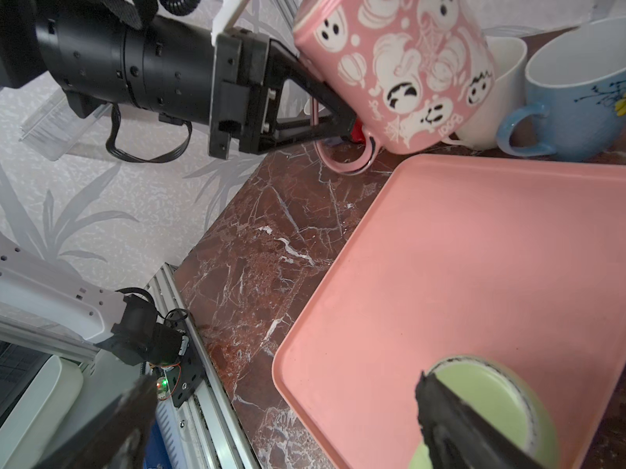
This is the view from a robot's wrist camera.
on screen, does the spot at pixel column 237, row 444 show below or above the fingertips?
below
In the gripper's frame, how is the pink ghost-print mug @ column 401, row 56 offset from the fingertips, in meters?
0.08m to the right, then 0.11m up, then 0.13m forward
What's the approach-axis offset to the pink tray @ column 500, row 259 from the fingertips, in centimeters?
18cm
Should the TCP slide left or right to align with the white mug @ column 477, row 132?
right
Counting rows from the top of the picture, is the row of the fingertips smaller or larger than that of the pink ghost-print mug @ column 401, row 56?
larger
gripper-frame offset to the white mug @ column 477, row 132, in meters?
0.25m to the right, then 0.05m up, then 0.29m forward
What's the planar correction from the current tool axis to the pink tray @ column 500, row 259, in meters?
0.23m to the right, then 0.06m down
